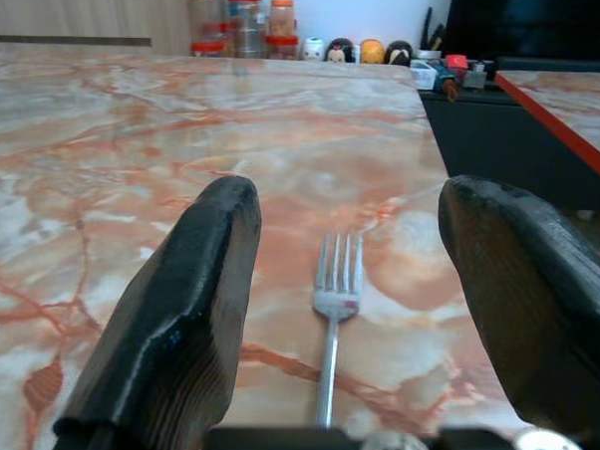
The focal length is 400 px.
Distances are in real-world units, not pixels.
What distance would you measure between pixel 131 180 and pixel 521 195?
11.58 inches

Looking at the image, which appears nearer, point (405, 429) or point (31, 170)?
point (405, 429)

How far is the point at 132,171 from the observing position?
0.327 m

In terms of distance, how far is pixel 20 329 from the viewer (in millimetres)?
182

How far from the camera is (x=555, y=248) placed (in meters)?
0.062

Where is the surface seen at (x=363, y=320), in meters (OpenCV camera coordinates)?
(0.029, 0.044, 0.186)

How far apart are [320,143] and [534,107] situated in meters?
0.347

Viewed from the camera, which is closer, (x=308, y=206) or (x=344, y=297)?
(x=344, y=297)

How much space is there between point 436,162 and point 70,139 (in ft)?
1.136

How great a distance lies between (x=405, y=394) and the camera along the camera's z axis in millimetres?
153

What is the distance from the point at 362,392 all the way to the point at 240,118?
14.25 inches

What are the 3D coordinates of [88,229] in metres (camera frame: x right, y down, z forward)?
(-0.132, 0.003, 0.252)

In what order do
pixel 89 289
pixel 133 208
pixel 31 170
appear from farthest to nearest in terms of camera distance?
pixel 31 170
pixel 133 208
pixel 89 289

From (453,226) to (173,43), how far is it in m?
1.274

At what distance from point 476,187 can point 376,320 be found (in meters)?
0.113

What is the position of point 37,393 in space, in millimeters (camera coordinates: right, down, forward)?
(-99, 64, 153)

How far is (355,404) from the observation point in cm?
14.9

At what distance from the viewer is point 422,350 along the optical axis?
0.171 metres

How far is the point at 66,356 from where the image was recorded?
0.168 metres

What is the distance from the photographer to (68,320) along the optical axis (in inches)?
7.34

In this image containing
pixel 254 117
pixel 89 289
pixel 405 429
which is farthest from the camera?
pixel 254 117

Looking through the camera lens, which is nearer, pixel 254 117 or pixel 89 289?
pixel 89 289

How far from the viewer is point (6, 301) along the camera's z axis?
0.197 meters
